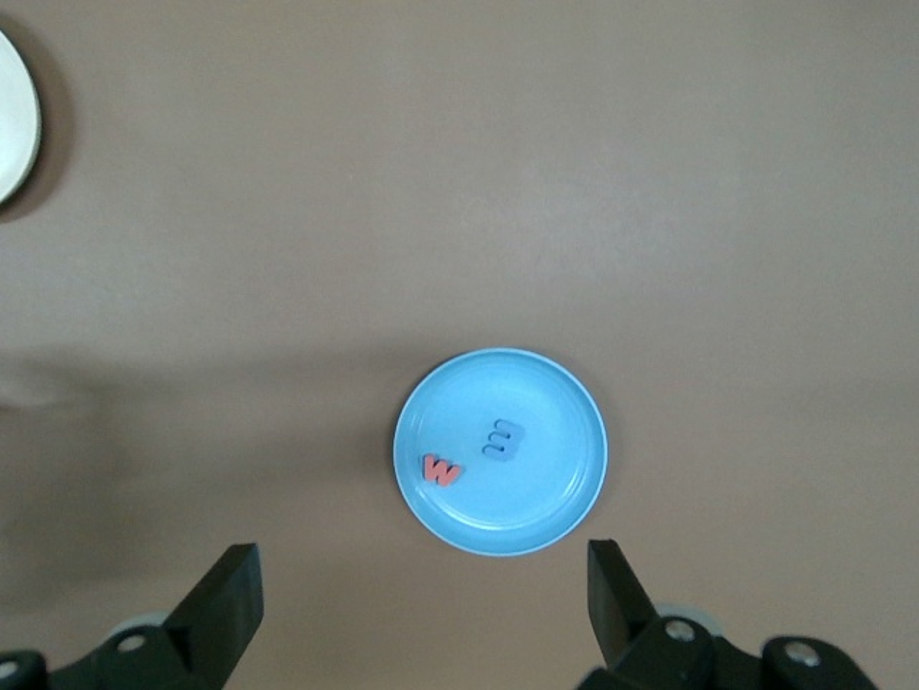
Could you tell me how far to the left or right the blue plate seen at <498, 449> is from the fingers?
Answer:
right 49 millimeters
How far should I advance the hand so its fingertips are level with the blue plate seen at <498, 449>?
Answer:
358 millimeters
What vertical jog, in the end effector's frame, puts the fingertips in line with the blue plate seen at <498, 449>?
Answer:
down 79 millimeters
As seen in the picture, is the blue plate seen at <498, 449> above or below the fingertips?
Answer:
above
